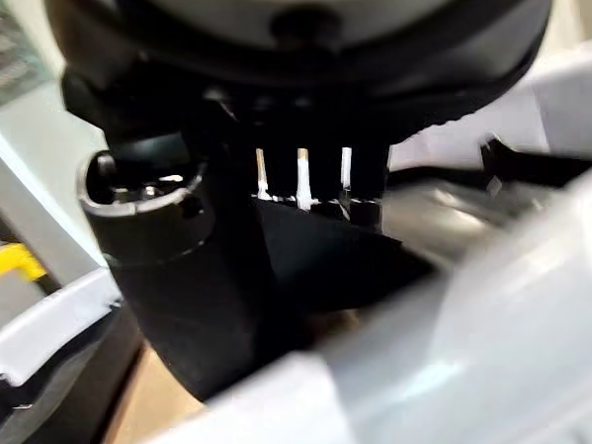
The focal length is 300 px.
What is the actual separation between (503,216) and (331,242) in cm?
14.0

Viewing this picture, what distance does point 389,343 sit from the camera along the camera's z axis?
0.299 ft

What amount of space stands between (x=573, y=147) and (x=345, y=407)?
26.0cm

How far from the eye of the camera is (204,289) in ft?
0.278

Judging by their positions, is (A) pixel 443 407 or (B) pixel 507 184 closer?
(A) pixel 443 407

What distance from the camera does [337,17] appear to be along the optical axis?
46 millimetres

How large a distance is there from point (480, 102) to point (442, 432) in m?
0.092

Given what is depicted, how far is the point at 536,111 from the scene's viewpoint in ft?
0.780

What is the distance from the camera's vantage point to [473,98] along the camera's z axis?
0.061 metres

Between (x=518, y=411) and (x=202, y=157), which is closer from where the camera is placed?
(x=202, y=157)

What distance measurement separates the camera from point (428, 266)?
0.120 metres

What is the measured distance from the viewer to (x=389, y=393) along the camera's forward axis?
0.299 ft

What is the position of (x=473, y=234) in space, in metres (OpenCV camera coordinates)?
(0.098, 0.007, 0.166)

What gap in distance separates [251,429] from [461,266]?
0.280 ft

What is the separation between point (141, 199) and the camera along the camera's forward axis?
0.197ft

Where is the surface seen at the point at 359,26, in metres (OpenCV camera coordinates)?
(0.010, -0.030, 0.046)

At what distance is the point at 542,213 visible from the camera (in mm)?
100

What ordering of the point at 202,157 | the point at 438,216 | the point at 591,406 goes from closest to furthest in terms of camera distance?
the point at 202,157
the point at 591,406
the point at 438,216

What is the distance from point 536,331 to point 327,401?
65 mm

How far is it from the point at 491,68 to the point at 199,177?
0.189 feet

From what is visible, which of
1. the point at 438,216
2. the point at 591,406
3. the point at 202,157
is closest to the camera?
the point at 202,157

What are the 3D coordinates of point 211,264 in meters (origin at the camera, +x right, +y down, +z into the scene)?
(-0.023, 0.011, 0.079)

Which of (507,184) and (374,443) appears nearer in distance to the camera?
(374,443)
